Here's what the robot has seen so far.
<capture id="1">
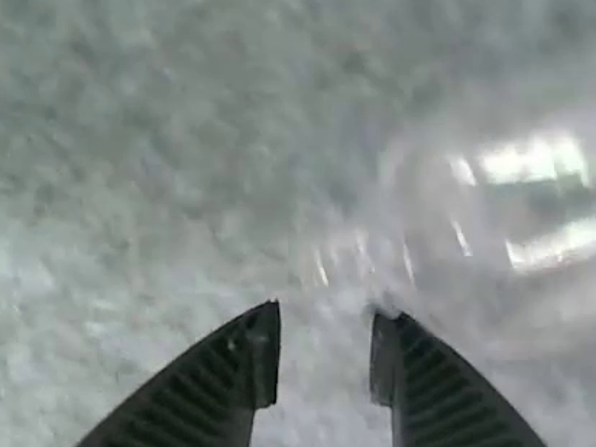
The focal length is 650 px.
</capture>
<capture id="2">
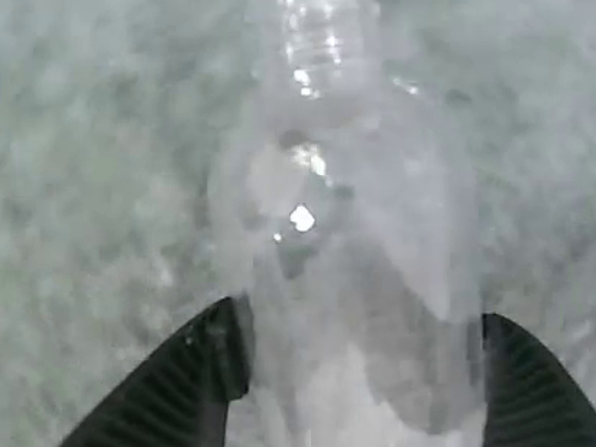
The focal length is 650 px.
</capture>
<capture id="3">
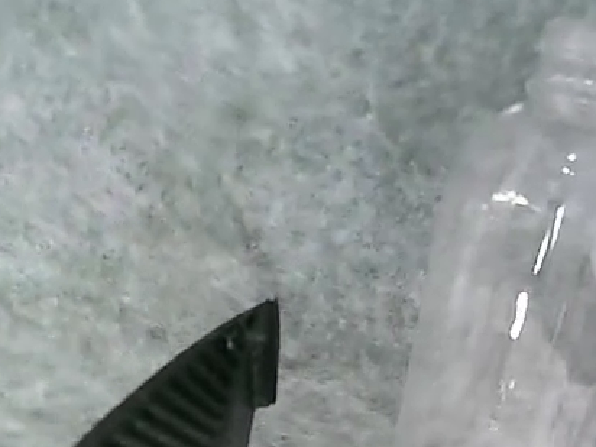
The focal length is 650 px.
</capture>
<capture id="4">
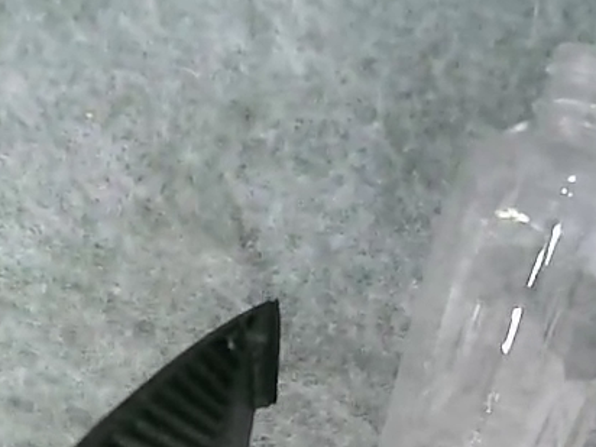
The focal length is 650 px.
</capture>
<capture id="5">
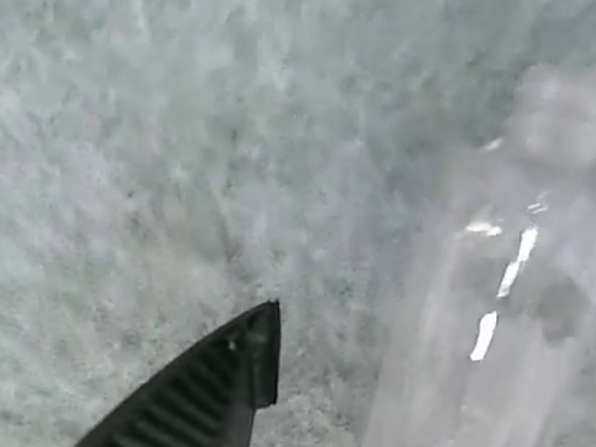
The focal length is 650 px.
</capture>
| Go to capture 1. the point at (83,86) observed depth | 5.7 inches |
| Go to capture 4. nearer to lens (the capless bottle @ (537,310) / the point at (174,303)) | the capless bottle @ (537,310) |
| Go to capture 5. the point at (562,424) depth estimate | 6.9 inches |
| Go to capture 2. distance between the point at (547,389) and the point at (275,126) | 2.6 inches |
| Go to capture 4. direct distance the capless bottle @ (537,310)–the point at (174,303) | 3.4 inches |
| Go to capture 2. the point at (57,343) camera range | 5.7 inches |
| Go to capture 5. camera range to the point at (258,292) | 6.6 inches |
